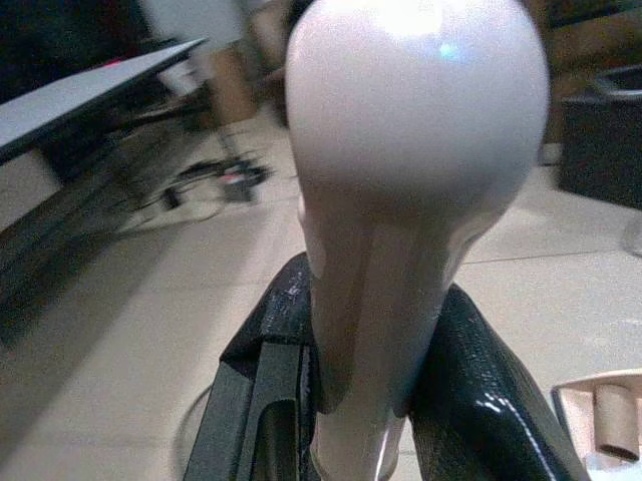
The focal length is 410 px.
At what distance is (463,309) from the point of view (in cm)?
6.8

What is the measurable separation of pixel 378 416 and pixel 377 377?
13 mm

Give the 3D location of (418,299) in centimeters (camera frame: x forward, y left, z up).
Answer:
(5.6, -1.3, -0.8)

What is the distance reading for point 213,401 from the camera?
61mm

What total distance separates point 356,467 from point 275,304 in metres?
0.048

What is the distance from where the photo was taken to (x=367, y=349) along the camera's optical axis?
0.061m

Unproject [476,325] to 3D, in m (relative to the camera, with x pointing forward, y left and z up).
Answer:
(0.065, -0.025, -0.014)

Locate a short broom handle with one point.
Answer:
(417,150)

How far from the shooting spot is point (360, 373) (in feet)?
0.212

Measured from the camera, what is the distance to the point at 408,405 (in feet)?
0.239

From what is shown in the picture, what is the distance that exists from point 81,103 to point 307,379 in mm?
1009

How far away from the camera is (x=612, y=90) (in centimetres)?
93.4

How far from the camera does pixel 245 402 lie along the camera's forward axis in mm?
59

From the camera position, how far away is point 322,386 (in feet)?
0.231
